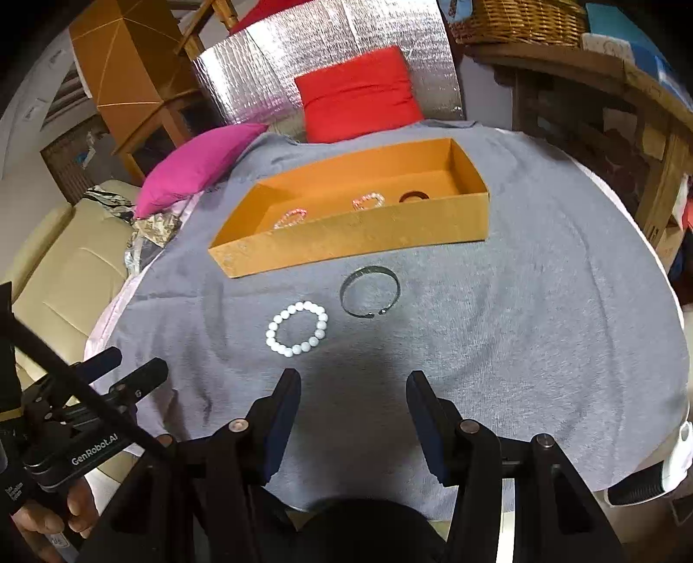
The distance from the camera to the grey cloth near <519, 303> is 21.4 centimeters.
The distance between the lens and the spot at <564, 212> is 26.1 centimeters.
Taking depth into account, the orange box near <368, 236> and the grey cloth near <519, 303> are 17.4 centimeters apart.
